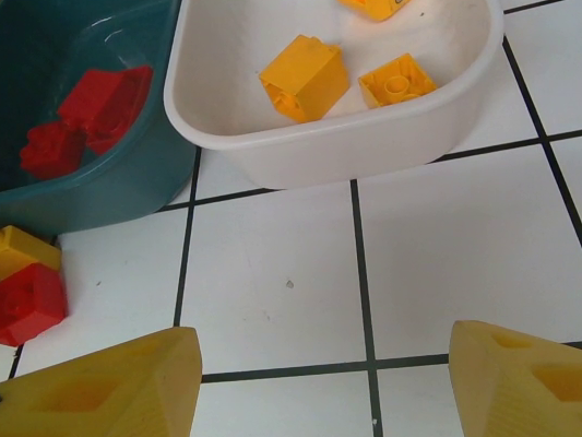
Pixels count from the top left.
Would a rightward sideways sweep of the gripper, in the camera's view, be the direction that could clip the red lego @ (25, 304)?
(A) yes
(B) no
B
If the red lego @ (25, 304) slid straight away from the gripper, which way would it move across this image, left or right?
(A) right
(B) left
B
